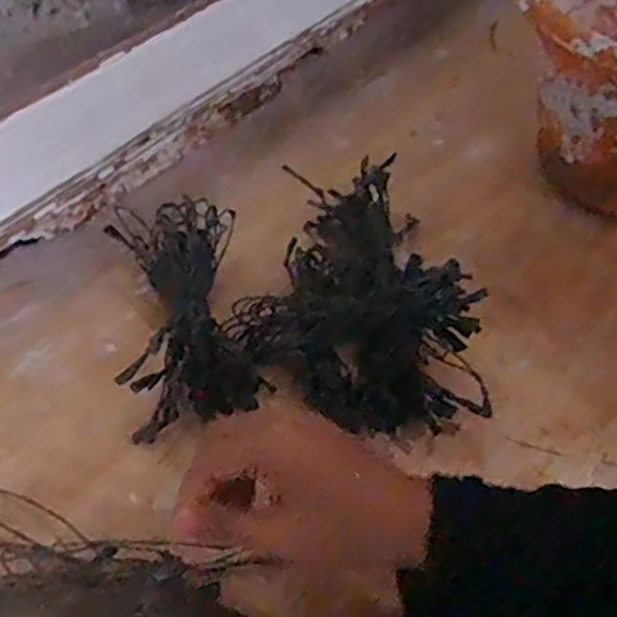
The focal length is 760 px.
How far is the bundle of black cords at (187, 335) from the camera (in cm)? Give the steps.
Edges: (163, 203), (208, 421)
Physical size ~ 14.8 cm
Size in pixels = sqrt((208 - 163)**2 + (421 - 203)**2) = 223 px
Depth = focal length * physical size / size in pixels = 760 * 14.8 / 223 = 50.4 cm
